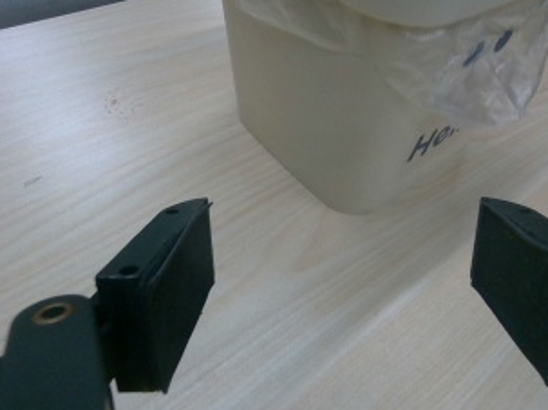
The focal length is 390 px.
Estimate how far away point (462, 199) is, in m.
0.270
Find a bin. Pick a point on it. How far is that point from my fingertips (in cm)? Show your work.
Where the fingertips would meet: at (350, 219), depth ≈ 11.2 cm
Bin: at (382, 64), depth ≈ 16.0 cm
Ahead = object depth − fingertip depth = 16.0 − 11.2 = 4.8 cm
Right of the fingertips ≈ 1.8 cm
Down from the fingertips ≈ -6.1 cm
Total distance = √(ahead² + right² + down²) = √(4.8² + 1.8² + (-6.1)²) = 8.0 cm
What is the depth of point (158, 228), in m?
0.082
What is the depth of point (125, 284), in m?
0.065
